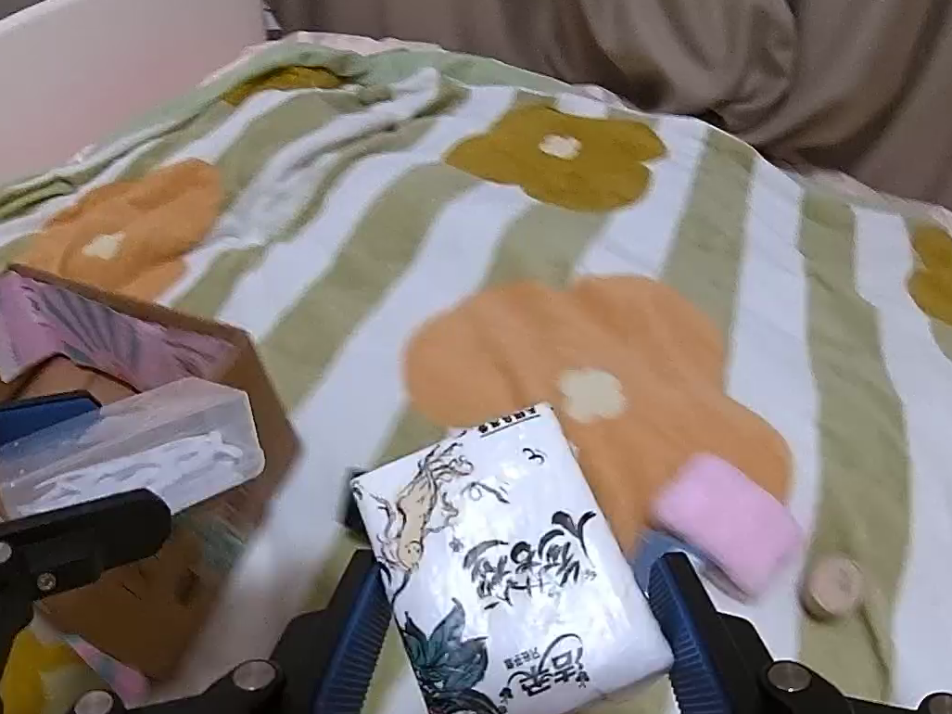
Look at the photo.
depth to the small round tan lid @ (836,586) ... 27cm.
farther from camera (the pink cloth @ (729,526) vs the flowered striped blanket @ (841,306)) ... The flowered striped blanket.
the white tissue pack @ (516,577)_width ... 4cm.
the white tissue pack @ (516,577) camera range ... 10cm.
